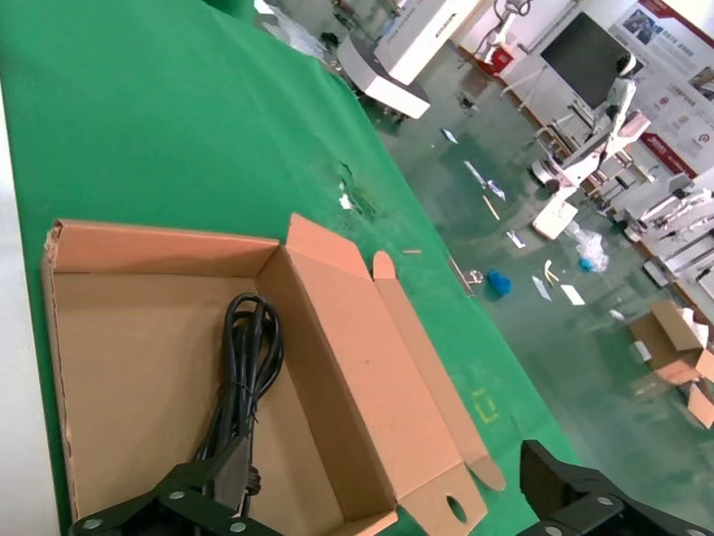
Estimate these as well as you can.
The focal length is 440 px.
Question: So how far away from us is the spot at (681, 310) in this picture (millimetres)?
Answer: About 3515 millimetres.

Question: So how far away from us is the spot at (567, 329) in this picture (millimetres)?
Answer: About 3010 millimetres.

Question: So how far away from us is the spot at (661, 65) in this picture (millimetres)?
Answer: About 6244 millimetres.

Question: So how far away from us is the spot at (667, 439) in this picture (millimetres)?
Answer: About 2964 millimetres.

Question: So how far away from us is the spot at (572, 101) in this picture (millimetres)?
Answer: About 6790 millimetres.

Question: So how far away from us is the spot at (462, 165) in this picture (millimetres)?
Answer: About 3763 millimetres.

